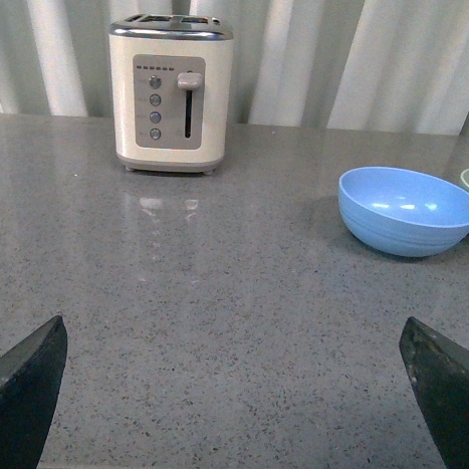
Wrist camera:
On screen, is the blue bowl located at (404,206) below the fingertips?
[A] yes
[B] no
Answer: B
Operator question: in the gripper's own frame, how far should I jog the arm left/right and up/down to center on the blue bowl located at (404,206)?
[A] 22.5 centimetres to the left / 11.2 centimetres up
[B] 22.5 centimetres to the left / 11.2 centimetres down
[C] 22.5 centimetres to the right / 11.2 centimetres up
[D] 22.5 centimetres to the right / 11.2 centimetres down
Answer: D
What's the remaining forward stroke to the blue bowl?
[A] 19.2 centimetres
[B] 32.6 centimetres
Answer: B
